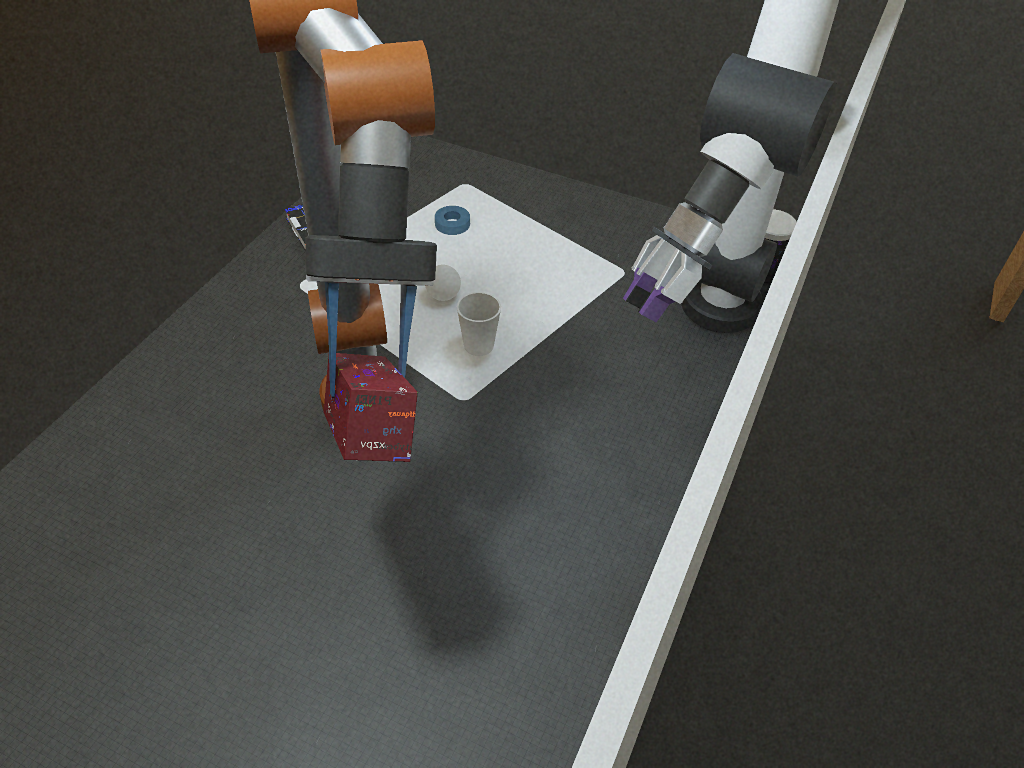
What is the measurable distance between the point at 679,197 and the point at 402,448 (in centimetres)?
237.6

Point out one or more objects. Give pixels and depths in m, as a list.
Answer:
- ball (445,283): 1.503 m
- box (370,409): 0.838 m

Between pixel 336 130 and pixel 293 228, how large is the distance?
0.87 meters

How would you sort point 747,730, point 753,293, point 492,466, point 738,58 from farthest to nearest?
1. point 747,730
2. point 753,293
3. point 492,466
4. point 738,58

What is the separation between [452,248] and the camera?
1.65 metres

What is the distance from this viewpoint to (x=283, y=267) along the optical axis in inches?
62.85

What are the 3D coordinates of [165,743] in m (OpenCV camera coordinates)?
(-0.403, 0.418, 1.018)

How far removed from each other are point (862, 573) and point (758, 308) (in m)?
0.87

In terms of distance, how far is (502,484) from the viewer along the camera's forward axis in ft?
4.21

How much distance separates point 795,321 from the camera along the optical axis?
2611 millimetres

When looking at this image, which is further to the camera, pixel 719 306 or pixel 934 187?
pixel 934 187

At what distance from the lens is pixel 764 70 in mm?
933

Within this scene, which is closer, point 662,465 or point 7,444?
point 662,465

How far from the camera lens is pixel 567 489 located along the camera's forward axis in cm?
128.0

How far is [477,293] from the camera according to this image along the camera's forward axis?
143.2cm

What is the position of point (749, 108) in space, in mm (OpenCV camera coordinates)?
(252, -292, 928)

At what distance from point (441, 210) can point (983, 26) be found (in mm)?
3487

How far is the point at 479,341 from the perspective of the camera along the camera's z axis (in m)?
1.43
